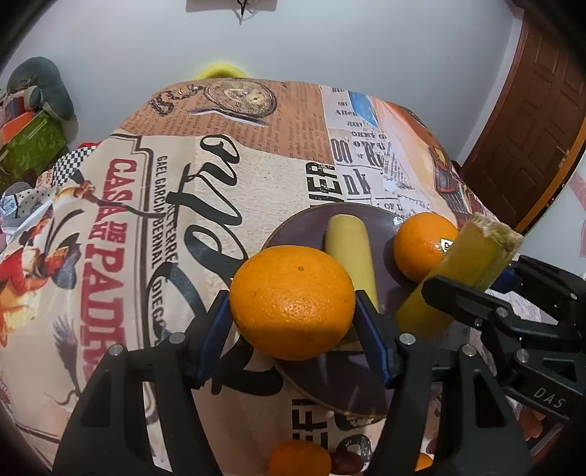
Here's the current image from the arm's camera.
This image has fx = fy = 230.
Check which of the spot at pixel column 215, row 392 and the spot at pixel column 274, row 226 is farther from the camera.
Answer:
The spot at pixel column 274, row 226.
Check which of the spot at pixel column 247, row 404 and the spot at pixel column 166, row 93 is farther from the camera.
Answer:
The spot at pixel column 166, row 93.
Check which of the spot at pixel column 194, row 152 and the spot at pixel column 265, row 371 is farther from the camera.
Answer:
The spot at pixel column 194, row 152.
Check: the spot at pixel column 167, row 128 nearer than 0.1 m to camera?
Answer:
No.
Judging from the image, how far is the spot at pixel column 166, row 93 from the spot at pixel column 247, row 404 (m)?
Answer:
0.419 m.
